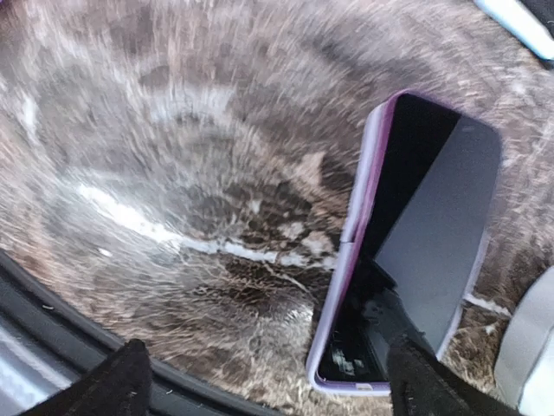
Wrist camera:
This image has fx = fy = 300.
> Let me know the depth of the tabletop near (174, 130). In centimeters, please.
12.8 centimeters
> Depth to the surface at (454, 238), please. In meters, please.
0.138 meters
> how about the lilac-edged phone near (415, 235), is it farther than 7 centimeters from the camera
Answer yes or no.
yes
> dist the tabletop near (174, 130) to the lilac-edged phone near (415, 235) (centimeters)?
12.7 centimeters
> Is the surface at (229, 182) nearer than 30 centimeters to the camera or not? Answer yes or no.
yes
